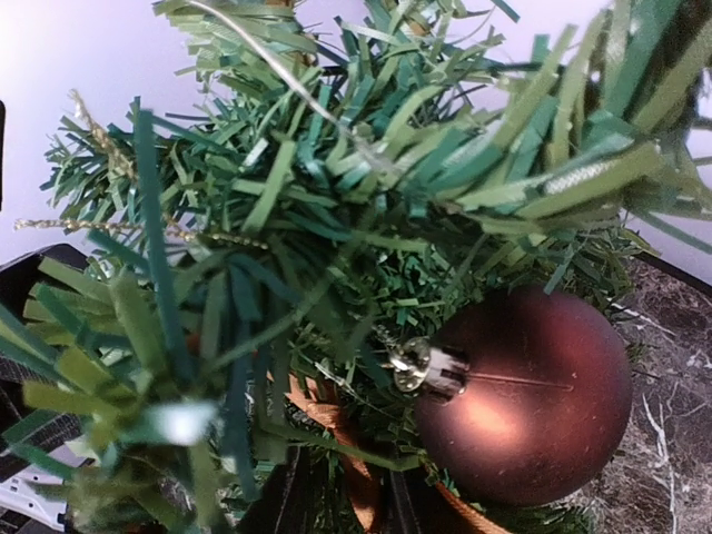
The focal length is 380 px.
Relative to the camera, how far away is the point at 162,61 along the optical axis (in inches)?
15.12

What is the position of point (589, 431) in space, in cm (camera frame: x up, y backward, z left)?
(-3.3, -6.1, -4.9)

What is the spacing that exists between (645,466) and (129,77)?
70.6 centimetres

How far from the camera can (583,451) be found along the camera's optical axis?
61 mm

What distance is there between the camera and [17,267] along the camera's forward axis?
0.401ft

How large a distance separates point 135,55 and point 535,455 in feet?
1.667

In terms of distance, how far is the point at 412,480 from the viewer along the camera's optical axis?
0.241 feet

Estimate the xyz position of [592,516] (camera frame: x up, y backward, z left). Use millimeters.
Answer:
(-233, -252, -231)

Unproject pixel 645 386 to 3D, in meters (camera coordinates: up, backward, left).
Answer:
(-0.127, -0.306, -0.320)

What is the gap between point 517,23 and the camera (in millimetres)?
357

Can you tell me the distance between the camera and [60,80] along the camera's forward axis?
0.319 m

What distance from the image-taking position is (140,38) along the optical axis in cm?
35.4

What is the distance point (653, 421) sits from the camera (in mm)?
279

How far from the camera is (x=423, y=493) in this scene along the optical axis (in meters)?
0.068

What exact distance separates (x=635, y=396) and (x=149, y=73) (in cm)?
66.4
